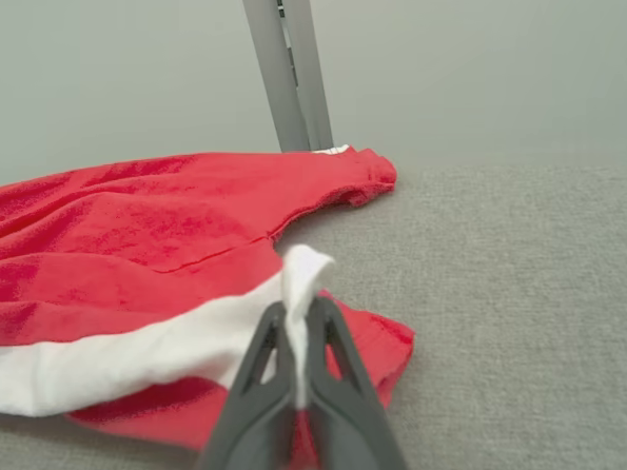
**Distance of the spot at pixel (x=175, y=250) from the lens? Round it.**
about 0.27 m

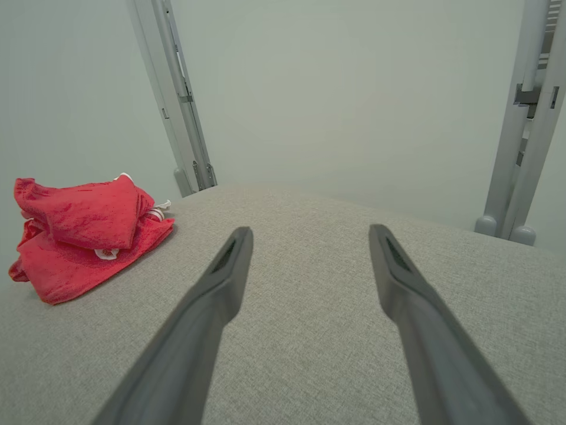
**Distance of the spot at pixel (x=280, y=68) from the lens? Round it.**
about 0.79 m

